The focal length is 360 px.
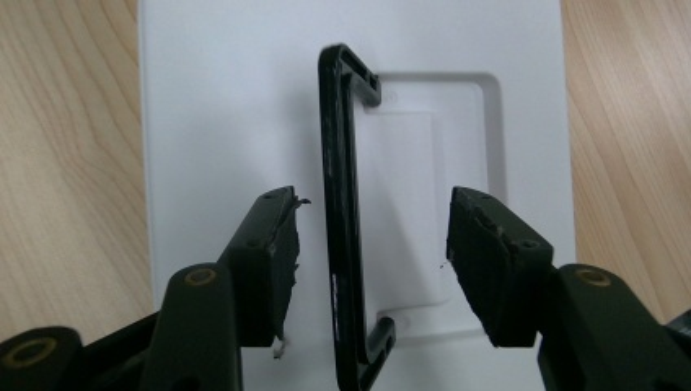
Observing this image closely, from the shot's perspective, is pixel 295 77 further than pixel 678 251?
No

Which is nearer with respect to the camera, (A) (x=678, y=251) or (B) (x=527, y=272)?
(B) (x=527, y=272)

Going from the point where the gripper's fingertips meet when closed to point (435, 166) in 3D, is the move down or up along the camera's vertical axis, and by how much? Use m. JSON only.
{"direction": "up", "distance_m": 0.018}

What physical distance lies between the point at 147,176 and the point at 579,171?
0.20m

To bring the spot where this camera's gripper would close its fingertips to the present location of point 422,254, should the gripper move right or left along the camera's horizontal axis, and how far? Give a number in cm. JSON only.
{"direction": "right", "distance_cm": 2.3}

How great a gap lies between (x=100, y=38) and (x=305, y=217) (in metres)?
0.12

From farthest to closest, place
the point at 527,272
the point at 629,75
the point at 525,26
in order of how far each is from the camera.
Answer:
1. the point at 629,75
2. the point at 525,26
3. the point at 527,272

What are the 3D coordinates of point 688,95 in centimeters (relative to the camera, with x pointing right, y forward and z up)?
(19.1, 19.6, 5.5)

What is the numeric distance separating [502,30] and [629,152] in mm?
107

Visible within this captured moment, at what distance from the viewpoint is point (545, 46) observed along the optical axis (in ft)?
0.50

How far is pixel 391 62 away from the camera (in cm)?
14.2

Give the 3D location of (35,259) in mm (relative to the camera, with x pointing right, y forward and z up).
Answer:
(-130, 147, -27)

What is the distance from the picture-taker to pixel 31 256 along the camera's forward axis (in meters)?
0.15

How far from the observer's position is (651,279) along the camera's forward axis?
191 mm

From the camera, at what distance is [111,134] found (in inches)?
5.99

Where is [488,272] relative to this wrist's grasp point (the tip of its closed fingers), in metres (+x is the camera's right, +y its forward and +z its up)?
(0.023, -0.033, -0.011)

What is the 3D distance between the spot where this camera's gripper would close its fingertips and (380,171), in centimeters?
3.4

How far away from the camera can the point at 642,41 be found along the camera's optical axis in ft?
0.63

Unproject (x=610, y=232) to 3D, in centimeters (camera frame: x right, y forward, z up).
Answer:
(14.2, 18.8, -2.0)

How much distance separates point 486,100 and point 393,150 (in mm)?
48

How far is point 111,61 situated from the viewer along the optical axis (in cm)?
15.2

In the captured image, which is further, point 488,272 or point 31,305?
point 31,305

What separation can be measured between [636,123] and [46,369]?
9.98 inches

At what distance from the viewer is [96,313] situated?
151mm

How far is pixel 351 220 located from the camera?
83mm

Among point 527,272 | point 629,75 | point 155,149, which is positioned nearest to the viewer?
point 527,272

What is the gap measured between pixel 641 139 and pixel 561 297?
18.2 cm
